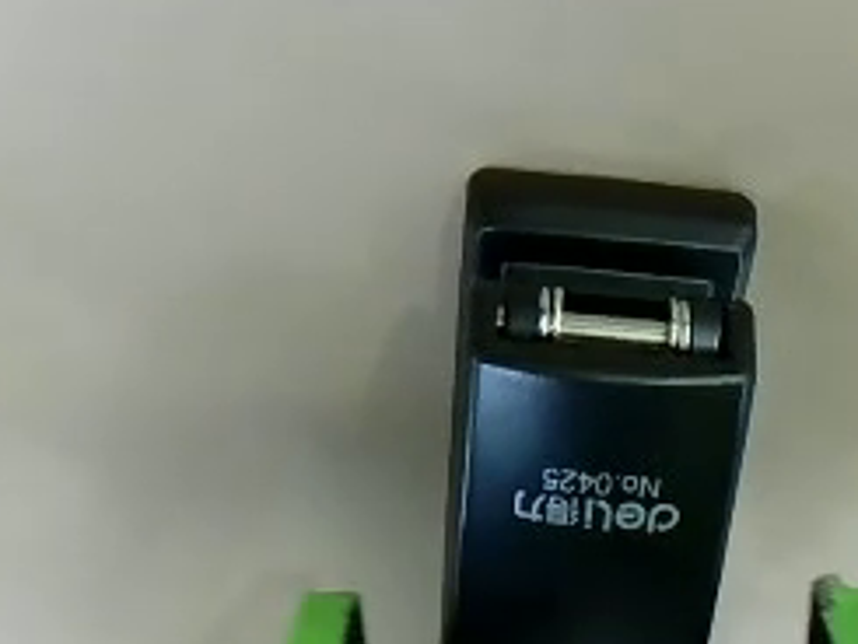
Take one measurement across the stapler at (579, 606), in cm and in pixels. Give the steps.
Physical size ≈ 2.8 cm
Endpoints: (442, 598), (711, 615)
Size in the image = √((711 - 442)² + (615 - 598)²) = 270 px
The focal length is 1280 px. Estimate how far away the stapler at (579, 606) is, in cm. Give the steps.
Distance = focal length × physical size / size in the image = 1280 × 2.8 / 270 = 13.3 cm
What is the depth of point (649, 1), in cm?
13.3
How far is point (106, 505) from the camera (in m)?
0.184
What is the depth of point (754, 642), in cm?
18.8
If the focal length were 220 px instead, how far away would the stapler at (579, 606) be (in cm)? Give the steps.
Distance = focal length × physical size / size in the image = 220 × 2.8 / 270 = 2.3 cm
